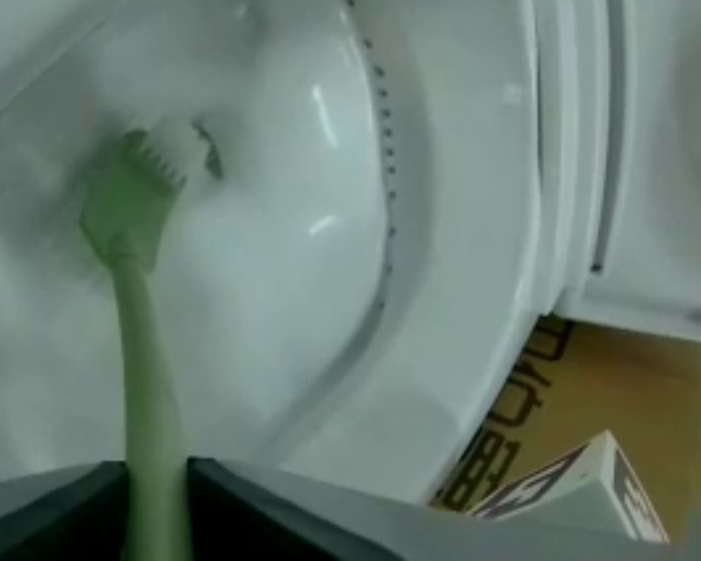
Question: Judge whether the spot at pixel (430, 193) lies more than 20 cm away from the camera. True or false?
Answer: True

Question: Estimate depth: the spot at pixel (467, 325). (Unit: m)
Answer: 0.321 m

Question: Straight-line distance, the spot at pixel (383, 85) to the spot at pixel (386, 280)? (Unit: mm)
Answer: 168 mm

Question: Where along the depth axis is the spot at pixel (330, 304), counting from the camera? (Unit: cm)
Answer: 36.3 cm

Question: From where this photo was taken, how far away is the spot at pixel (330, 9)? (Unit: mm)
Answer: 261 mm

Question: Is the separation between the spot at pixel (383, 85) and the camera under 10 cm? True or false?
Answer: False

